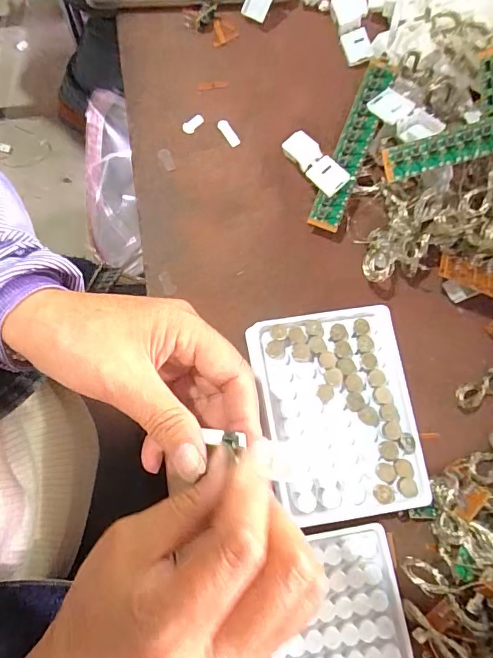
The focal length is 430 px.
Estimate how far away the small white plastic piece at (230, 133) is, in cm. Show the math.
Opposite edges: (219, 120), (237, 146)
True span ≈ 2.5 cm
Apparent span = √((237 − 219)² + (146 − 120)²) = 32 px
Depth = focal length × true span ÷ apparent span = 430 × 2.5 ÷ 32 = 33.6 cm
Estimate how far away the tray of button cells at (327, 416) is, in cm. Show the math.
Opposite edges: (317, 313), (359, 519)
True span ≈ 14.1 cm
Apparent span = √((359 − 317)² + (519 − 313)²) = 210 px
Depth = focal length × true span ÷ apparent span = 430 × 14.1 ÷ 210 = 28.9 cm
